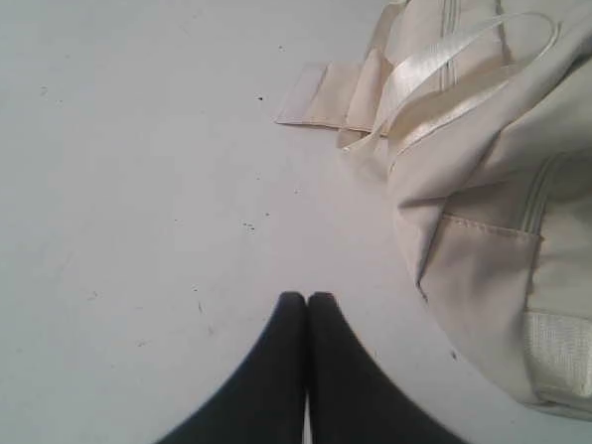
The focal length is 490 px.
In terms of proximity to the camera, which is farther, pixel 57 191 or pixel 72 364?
pixel 57 191

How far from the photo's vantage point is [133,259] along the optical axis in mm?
282

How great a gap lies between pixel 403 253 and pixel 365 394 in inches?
8.16

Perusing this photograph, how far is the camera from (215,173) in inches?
13.52

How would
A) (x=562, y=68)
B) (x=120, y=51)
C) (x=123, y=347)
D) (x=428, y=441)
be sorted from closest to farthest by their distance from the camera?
1. (x=428, y=441)
2. (x=562, y=68)
3. (x=123, y=347)
4. (x=120, y=51)

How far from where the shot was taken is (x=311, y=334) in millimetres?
96

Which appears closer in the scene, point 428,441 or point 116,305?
point 428,441

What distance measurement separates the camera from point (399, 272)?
0.931ft

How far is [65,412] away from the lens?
0.716 feet

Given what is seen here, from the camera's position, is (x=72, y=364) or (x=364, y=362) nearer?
(x=364, y=362)

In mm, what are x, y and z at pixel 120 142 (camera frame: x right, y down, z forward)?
(-131, -60, 366)

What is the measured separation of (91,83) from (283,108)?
174 mm

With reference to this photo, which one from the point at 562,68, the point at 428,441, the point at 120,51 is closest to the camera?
the point at 428,441

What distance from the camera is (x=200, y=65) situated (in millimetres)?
464

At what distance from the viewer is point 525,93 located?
0.18m

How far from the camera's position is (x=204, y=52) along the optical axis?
0.48 metres

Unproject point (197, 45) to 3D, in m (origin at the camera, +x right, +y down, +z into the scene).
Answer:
(-0.101, -0.181, 0.496)

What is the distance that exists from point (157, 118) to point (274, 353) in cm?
34.0

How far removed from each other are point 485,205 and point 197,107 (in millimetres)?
258

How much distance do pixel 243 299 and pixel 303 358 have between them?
17.8cm

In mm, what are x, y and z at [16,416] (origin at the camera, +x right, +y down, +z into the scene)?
(-119, 83, 216)

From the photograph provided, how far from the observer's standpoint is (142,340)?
24.5cm

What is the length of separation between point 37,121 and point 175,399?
265mm
